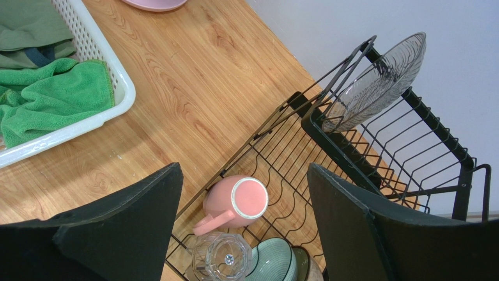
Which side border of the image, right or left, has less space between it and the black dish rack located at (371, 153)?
Right.

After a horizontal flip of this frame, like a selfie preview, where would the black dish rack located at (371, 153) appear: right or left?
Left.

